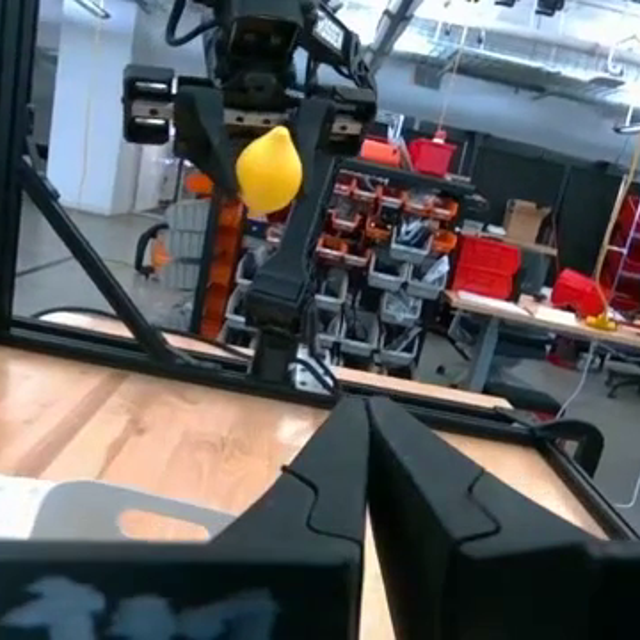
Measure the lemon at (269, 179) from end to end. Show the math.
True size ≈ 4.7 cm
Endpoints: (254, 139), (281, 209)
Size in pixels = √((281 - 254)² + (209 - 139)²) = 75 px
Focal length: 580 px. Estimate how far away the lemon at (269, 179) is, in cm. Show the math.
Distance = focal length · true size / size in pixels = 580 · 4.7 / 75 = 36.3 cm
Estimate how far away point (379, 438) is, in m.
0.087
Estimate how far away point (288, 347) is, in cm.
74.5
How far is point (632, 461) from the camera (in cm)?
304.9
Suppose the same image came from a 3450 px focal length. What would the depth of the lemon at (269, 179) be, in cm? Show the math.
Distance = focal length · true size / size in pixels = 3450 · 4.7 / 75 = 216.2 cm
